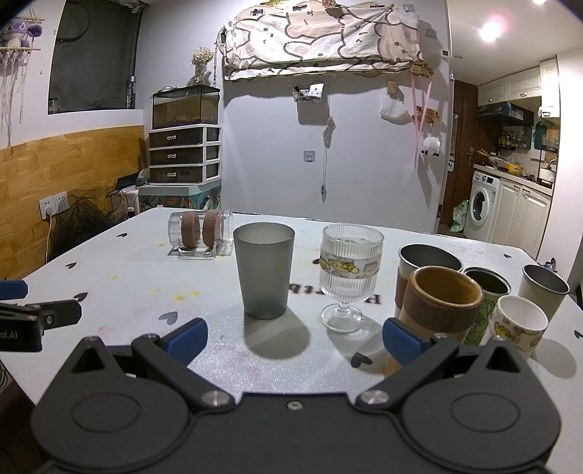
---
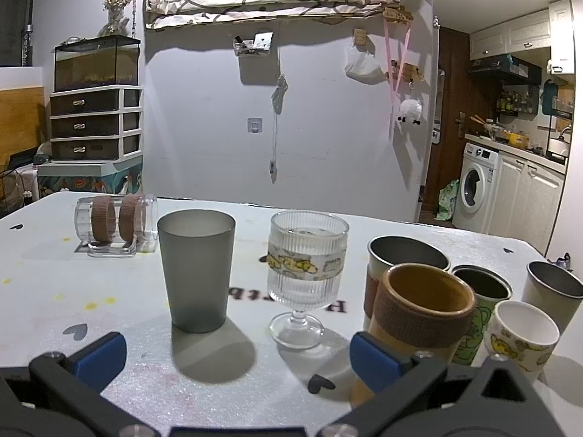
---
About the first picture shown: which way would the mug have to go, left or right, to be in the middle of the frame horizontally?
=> left
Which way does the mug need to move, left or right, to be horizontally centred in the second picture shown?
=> left
